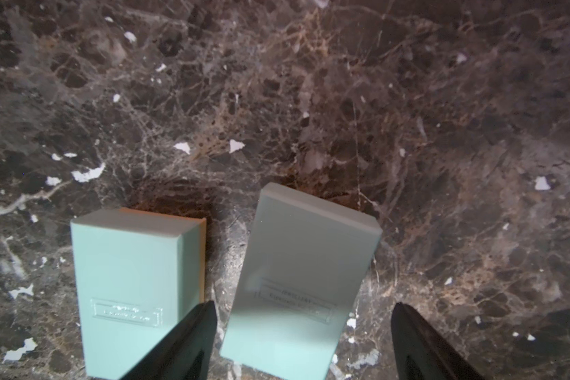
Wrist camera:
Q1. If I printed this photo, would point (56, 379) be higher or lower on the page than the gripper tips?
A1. lower

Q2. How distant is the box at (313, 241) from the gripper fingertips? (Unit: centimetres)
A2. 2.8

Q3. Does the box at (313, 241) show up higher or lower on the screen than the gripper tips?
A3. higher

